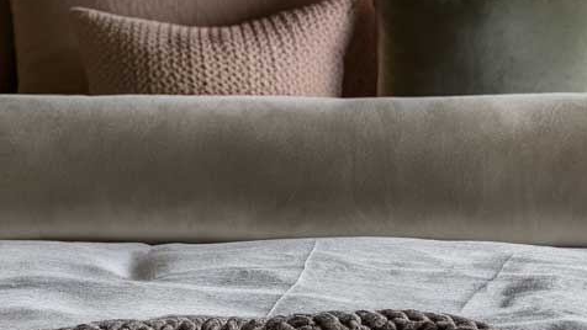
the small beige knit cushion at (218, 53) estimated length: 1.3 ft.
